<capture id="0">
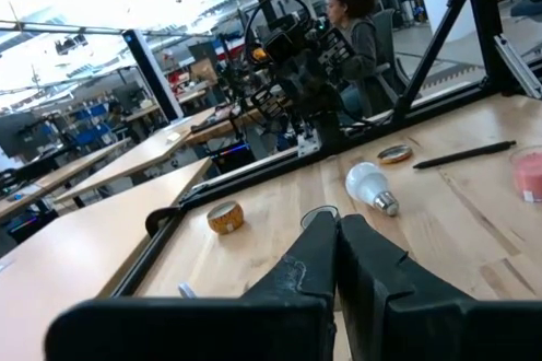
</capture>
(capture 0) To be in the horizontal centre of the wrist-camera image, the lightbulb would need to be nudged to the left.
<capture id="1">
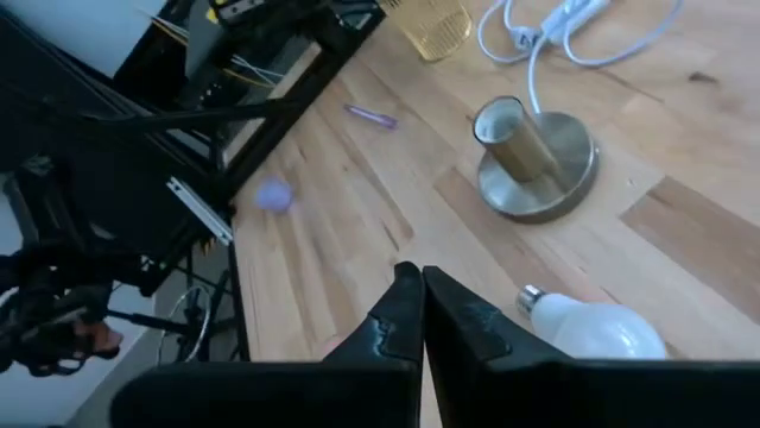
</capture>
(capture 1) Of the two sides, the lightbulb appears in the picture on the right.
